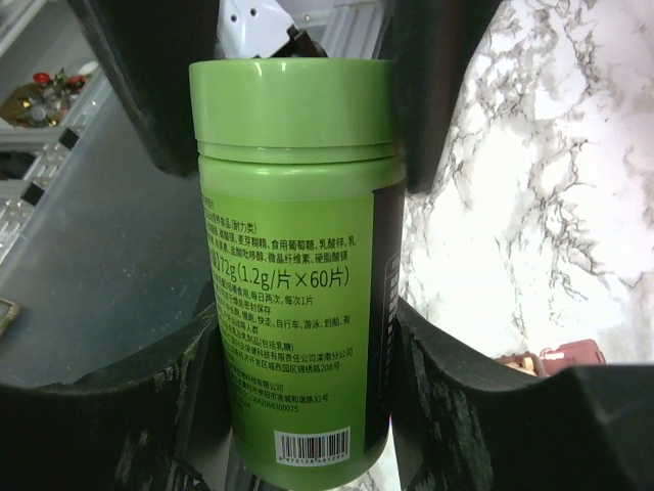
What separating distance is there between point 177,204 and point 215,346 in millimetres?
475

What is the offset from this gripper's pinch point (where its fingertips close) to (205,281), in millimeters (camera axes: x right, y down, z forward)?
(-137, 20, 314)

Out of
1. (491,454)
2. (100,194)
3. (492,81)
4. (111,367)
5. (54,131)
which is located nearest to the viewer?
(491,454)

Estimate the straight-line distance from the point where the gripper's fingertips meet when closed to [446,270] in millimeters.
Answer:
261

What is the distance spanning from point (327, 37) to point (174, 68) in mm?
592

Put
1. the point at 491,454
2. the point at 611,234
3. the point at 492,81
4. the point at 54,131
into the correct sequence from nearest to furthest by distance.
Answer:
the point at 491,454 → the point at 611,234 → the point at 492,81 → the point at 54,131

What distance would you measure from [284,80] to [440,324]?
0.325 metres

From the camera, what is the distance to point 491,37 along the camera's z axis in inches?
20.16

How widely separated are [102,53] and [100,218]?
0.572 meters

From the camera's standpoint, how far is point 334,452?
3.99 inches

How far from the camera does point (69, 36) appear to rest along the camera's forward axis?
2.123 m

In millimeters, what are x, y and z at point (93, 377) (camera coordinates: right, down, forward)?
(-45, 25, 75)

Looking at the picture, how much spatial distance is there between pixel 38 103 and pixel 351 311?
2271mm

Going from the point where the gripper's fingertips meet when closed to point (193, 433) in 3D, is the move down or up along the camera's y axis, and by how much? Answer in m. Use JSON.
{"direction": "down", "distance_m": 0.022}

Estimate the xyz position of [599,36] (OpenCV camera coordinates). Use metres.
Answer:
(0.311, -0.244, 0.458)

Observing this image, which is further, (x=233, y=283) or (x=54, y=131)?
(x=54, y=131)

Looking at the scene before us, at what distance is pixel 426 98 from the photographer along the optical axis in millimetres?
73

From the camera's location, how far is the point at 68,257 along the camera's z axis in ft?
1.837

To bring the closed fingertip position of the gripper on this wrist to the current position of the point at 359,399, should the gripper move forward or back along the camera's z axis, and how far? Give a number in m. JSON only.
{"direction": "back", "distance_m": 0.050}

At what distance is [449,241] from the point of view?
0.395m

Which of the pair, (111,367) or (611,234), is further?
(611,234)

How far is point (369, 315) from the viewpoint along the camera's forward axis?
0.092 meters

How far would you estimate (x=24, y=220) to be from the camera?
63.4 centimetres

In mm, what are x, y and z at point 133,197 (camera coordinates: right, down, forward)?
(-284, -72, 576)

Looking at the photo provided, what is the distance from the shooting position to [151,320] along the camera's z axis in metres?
0.461

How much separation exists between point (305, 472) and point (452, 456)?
0.050 meters
